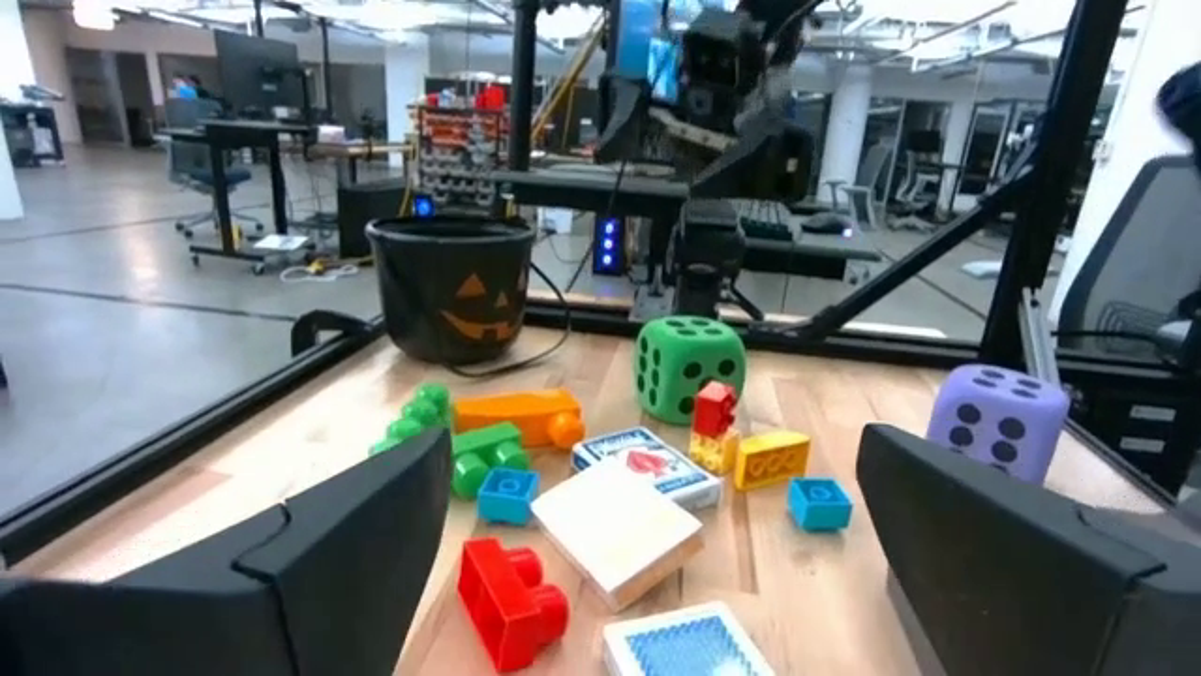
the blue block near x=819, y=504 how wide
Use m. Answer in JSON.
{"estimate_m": 0.040}
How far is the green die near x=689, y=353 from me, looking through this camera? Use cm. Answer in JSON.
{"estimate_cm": 51.8}
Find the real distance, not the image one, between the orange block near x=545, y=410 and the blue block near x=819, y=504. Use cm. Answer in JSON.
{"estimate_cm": 21.8}
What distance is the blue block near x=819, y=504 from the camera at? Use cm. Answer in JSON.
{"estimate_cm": 40.4}
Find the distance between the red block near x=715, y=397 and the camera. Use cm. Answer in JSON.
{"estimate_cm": 45.5}
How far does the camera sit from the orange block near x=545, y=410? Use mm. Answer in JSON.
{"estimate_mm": 494}
